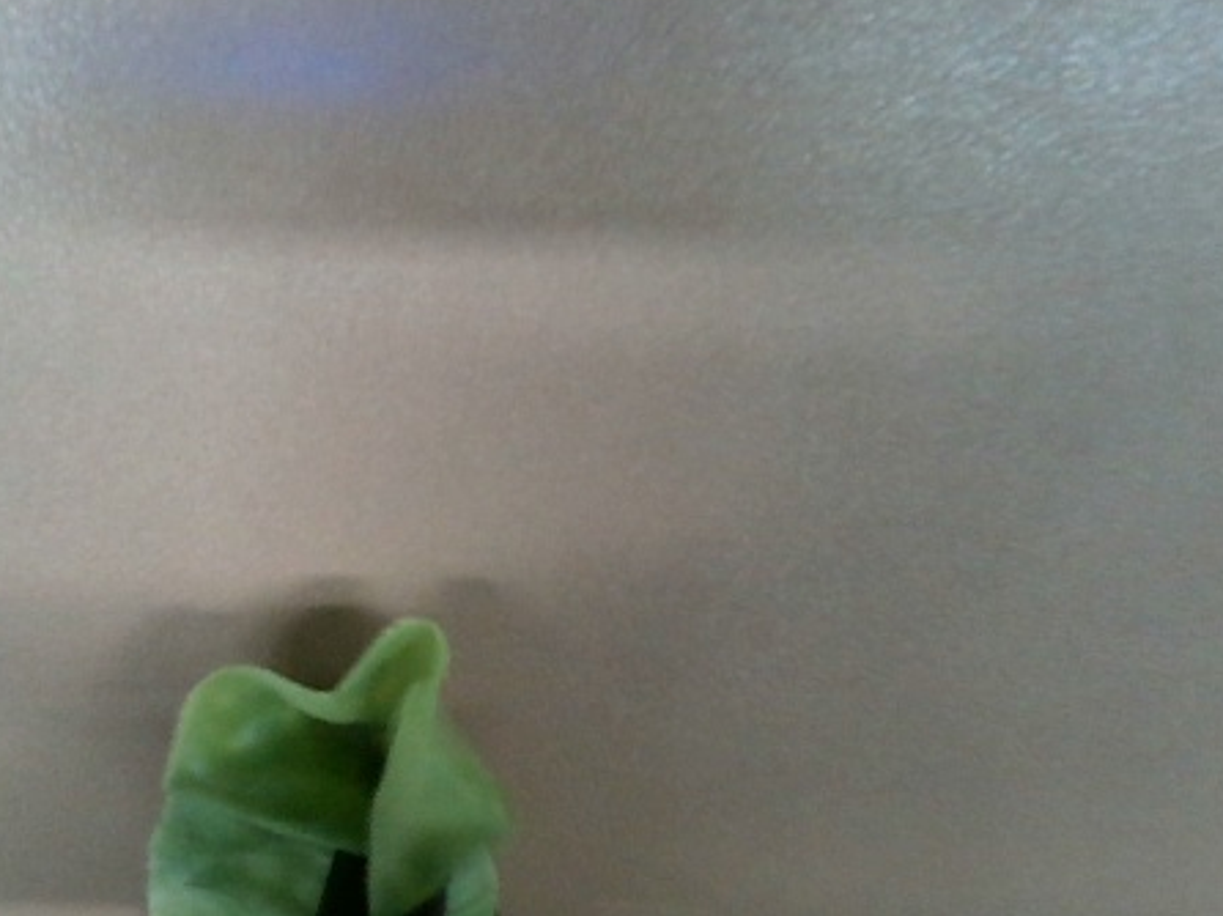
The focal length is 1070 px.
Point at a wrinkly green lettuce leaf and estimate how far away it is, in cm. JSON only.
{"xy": [292, 774], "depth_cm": 13.8}
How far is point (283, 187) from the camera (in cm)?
11.9
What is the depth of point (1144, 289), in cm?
12.8
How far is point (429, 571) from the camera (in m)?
0.14
